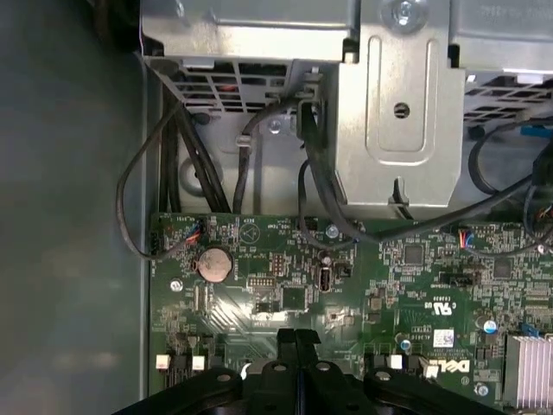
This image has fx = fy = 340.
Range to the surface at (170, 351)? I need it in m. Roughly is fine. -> The surface at (170, 351) sits 0.21 m from the camera.
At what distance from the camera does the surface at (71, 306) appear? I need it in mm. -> Relative to the camera, the surface at (71, 306) sits at a depth of 128 mm.
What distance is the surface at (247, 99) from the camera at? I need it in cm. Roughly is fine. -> Relative to the camera, the surface at (247, 99) sits at a depth of 19 cm.
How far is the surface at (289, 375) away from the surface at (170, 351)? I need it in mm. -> Taking depth into account, the surface at (289, 375) and the surface at (170, 351) are 133 mm apart.
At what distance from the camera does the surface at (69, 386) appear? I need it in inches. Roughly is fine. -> In camera coordinates, the surface at (69, 386) has a depth of 5 in.
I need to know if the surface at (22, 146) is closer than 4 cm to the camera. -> No.
